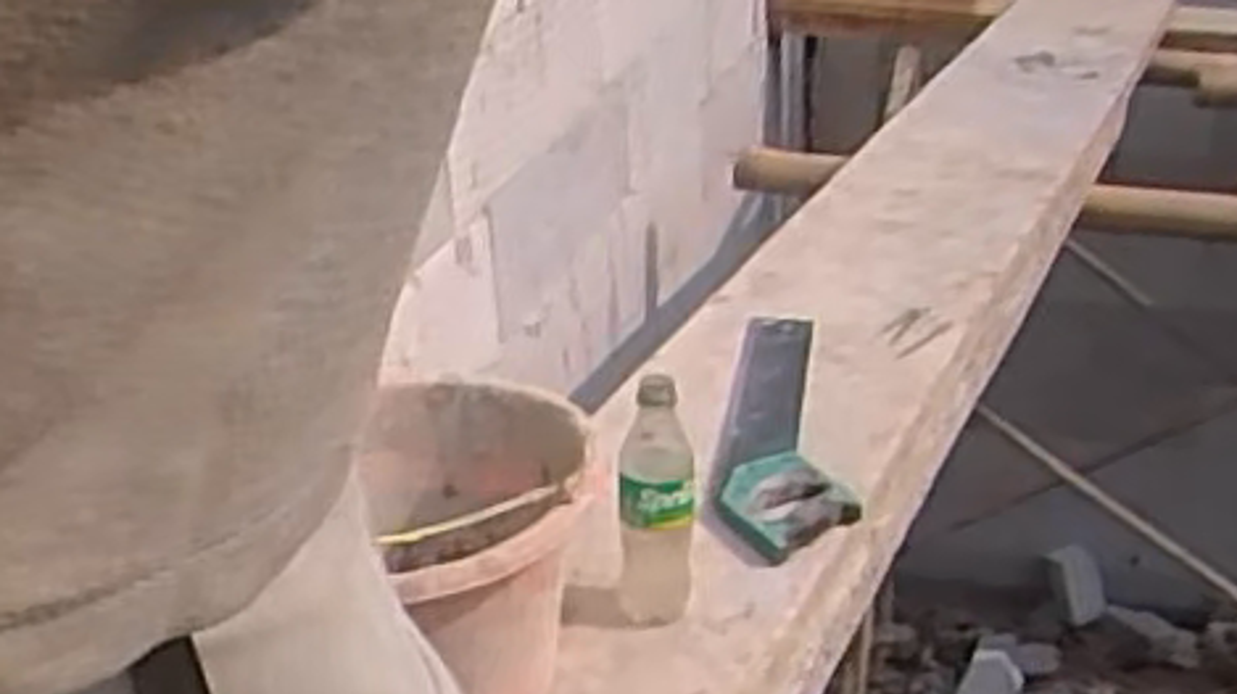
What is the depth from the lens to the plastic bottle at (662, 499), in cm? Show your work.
Edge pixels: (655, 372), (659, 625)
True span across the line of sight ≈ 20.3 cm
Span in the image = √((659 − 655)² + (625 − 372)²) = 253 px
Focal length ≈ 1660 px
Distance = focal length × true span ÷ span in the image = 1660 × 20.3 ÷ 253 = 133.2 cm
